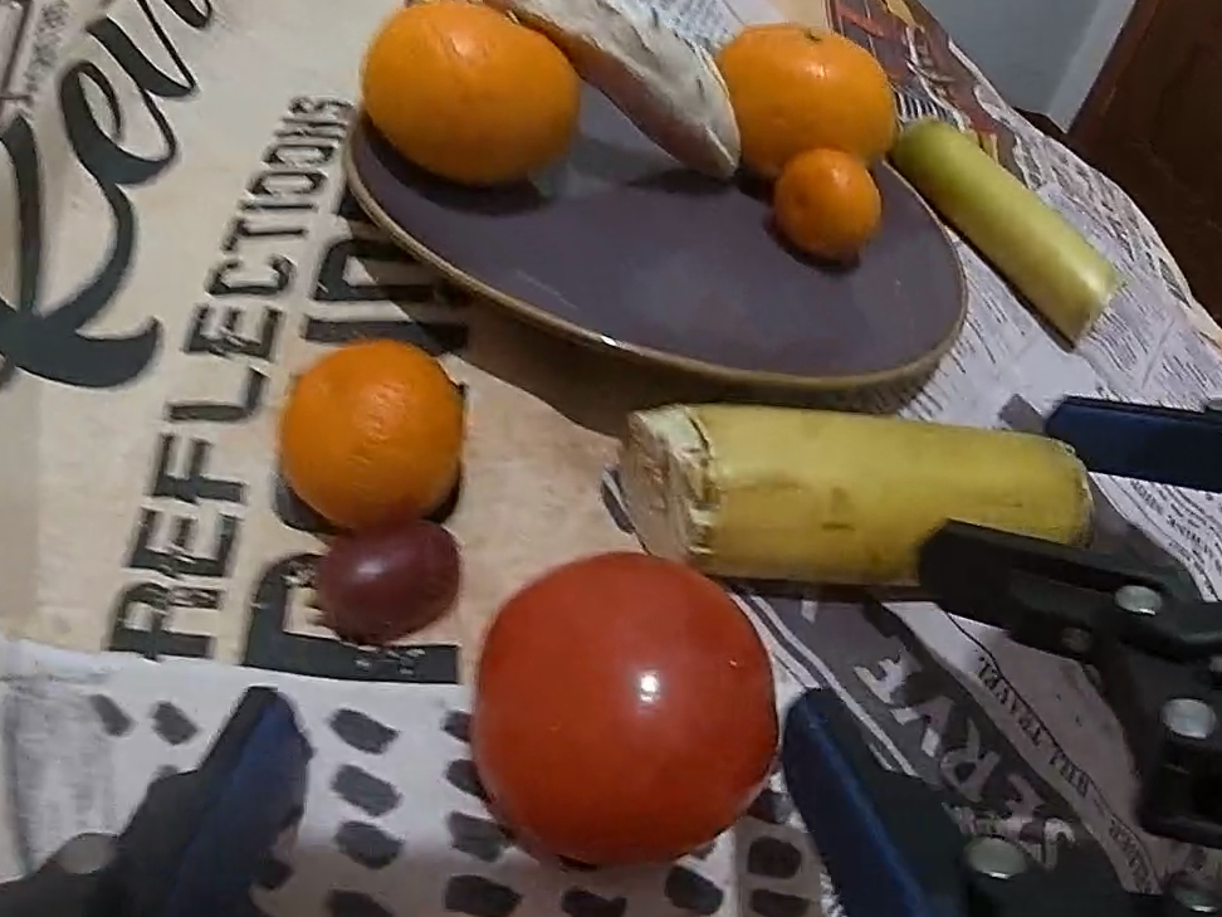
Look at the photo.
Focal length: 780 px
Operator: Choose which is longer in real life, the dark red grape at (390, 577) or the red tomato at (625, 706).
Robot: red tomato
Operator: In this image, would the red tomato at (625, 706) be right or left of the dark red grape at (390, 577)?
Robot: right
